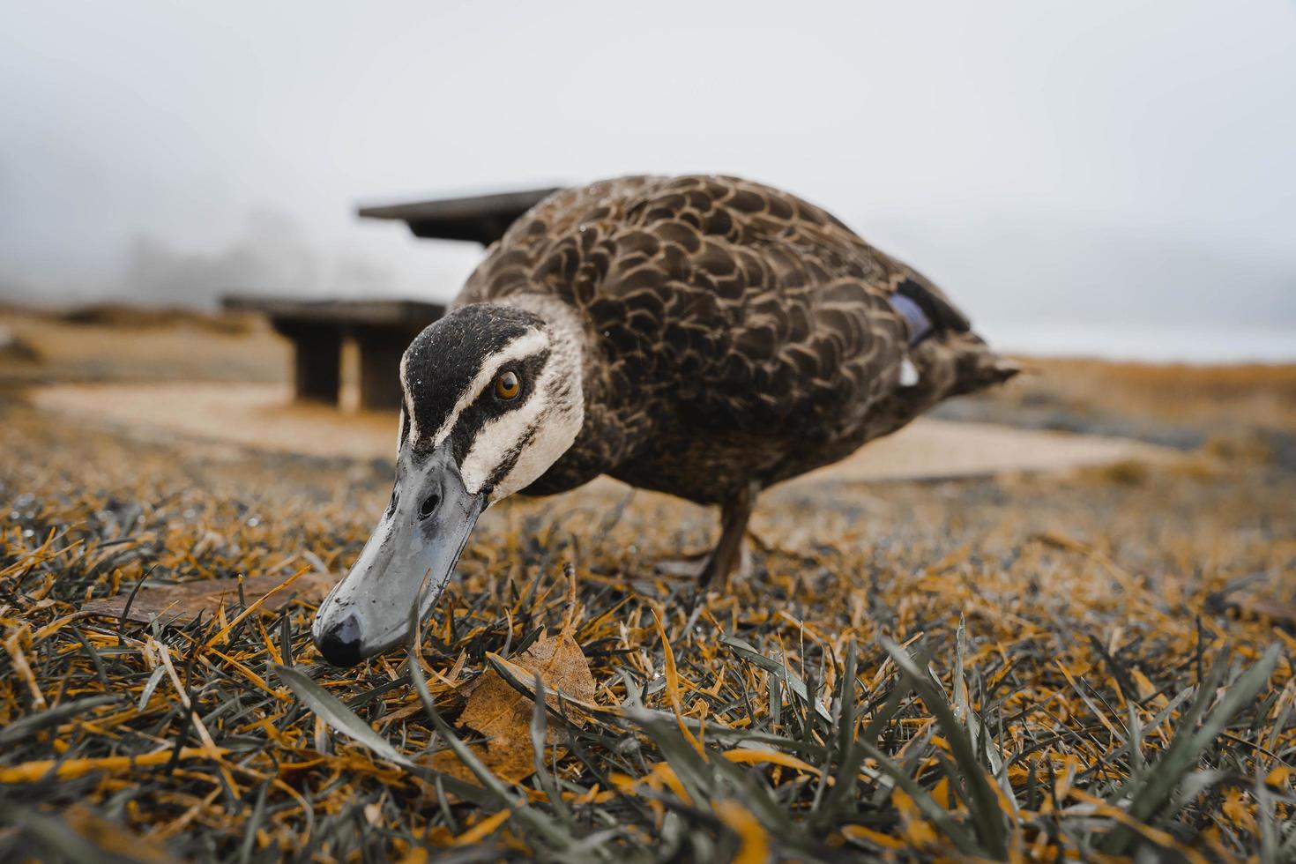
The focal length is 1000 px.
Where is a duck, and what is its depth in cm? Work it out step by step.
Position in the image: (650, 372)
Endpoints: (317, 610), (909, 268)
Span in the image = sqrt((909 - 317)**2 + (610 - 268)**2) = 684 px
Real span ~ 32.0 cm
Depth = focal length * real span / span in the image = 1000 * 32.0 / 684 = 46.8 cm
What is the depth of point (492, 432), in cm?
39.0
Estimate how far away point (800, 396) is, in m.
0.48
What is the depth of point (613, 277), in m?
0.47
